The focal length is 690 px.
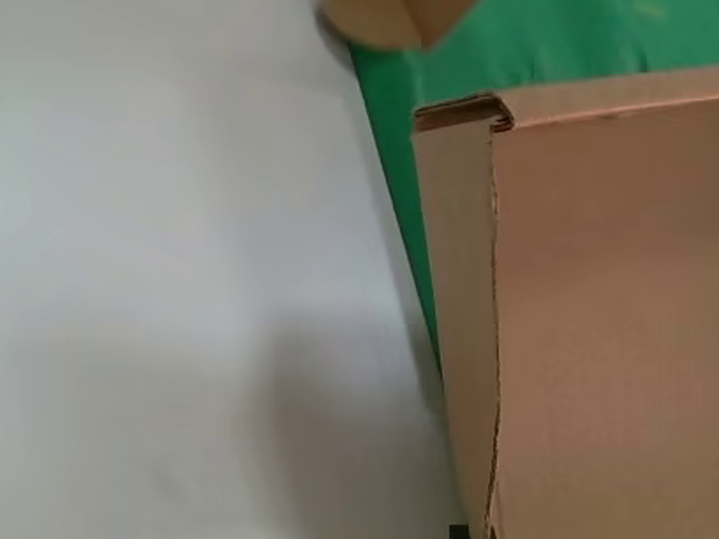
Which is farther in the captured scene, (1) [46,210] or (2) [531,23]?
(2) [531,23]

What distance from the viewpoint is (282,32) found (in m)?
0.321

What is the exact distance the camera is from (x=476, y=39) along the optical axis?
381 mm

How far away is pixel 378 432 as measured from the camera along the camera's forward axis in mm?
271

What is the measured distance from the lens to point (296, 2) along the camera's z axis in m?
0.332

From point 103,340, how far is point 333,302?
0.296 feet

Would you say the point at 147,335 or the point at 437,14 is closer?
the point at 147,335

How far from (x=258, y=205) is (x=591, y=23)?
0.307 m

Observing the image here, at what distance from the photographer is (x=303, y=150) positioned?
0.990 ft

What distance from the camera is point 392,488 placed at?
0.265m

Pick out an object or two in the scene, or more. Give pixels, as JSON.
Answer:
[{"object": "thin cardboard wall", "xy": [478, 404]}]

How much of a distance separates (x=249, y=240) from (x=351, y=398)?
73mm

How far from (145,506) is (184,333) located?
0.191ft

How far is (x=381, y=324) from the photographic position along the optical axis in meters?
0.291

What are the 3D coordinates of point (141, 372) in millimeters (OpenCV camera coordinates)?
(-70, 34, 231)

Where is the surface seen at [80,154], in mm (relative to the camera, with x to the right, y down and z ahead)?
(-95, -39, 247)

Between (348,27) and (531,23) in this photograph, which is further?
(531,23)

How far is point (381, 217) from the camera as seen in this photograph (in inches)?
12.33
